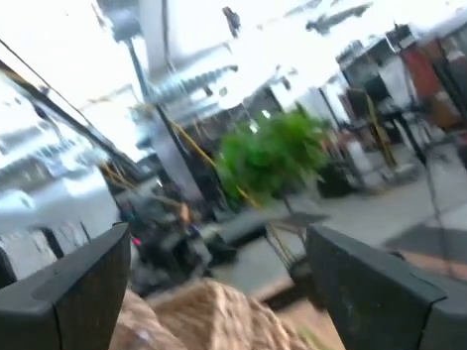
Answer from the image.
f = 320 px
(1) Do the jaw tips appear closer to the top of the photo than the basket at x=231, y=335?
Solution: yes
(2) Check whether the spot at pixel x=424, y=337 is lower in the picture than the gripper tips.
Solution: yes
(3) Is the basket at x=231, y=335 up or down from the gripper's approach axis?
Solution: down
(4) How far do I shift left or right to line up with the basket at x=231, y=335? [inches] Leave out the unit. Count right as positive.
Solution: 0.8
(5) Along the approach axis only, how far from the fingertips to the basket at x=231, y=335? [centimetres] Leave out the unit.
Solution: 9.9
